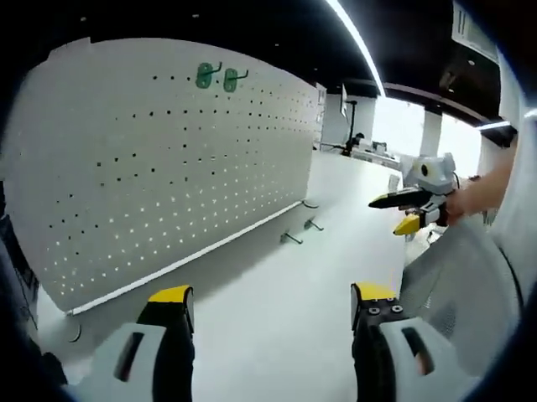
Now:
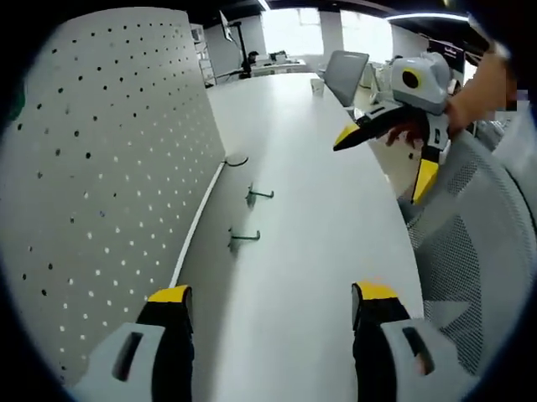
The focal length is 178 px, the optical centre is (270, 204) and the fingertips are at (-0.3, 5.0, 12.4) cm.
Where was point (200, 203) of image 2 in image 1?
[273, 213]
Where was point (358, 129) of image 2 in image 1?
[386, 197]
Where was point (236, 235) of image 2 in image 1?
[289, 234]
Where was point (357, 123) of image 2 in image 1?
[388, 194]
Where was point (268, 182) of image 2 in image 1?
[324, 223]
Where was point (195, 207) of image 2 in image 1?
[269, 213]
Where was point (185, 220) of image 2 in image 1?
[257, 214]
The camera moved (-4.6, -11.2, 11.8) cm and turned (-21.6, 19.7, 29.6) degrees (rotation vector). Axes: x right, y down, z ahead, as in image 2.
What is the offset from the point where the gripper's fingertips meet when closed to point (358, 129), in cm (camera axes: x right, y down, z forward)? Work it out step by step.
Same point in image 1: (386, 197)
Lens distortion: too large to triangulate
Depth by eye ≈ 19.0 cm
Right of the camera ≈ 11.1 cm
Down from the camera ≈ -9.5 cm
Offset = (right, down, depth) - fingertips = (11.1, -9.5, 19.0) - (-0.3, 5.0, 12.4) = (11.4, -14.5, 6.6) cm
Would closing now pinch that exact spot? no
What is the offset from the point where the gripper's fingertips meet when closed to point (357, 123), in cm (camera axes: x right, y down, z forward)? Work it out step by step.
Same point in image 1: (388, 194)
Lens distortion: too large to triangulate
Depth by eye ≈ 19.4 cm
Right of the camera ≈ 11.3 cm
Down from the camera ≈ -10.6 cm
Offset = (right, down, depth) - fingertips = (11.3, -10.6, 19.4) - (-0.3, 5.0, 12.4) = (11.6, -15.6, 7.0) cm
Would closing now pinch that exact spot? no
